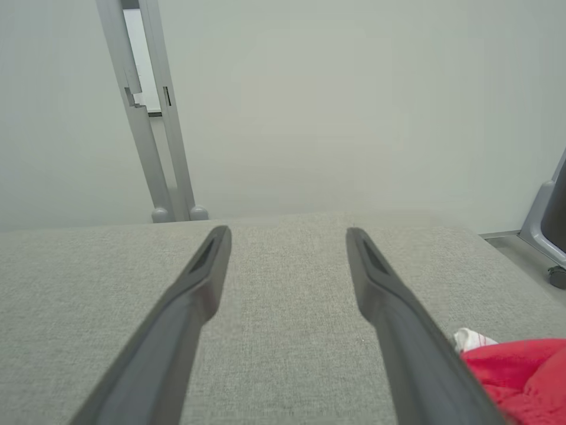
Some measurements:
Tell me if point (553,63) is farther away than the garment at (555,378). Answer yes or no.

Yes.

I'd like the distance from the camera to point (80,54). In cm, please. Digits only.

51.2

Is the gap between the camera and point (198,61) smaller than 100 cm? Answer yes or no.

Yes.

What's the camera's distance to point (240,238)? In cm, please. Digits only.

34.7

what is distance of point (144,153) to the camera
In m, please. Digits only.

0.621

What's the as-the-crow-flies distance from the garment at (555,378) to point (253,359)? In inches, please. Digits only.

7.1

